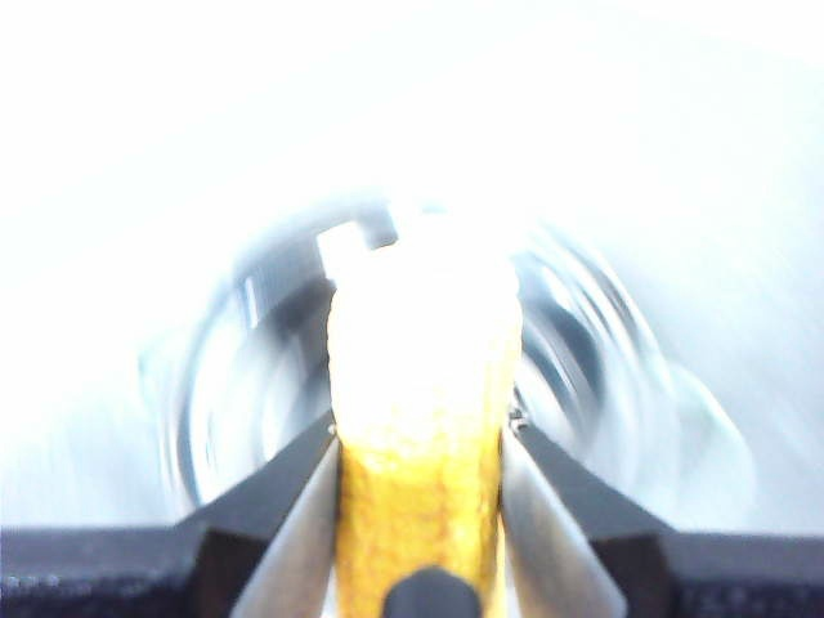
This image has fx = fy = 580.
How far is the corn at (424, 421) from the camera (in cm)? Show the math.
True span ≈ 5.8 cm
Edges: (424, 245), (424, 565)
Span in pixels = 565 - 245 = 320 px
Distance from the camera = focal length * true span / span in pixels = 580 * 5.8 / 320 = 10.5 cm
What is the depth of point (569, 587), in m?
0.091
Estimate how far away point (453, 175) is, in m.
0.499
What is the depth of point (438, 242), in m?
0.115
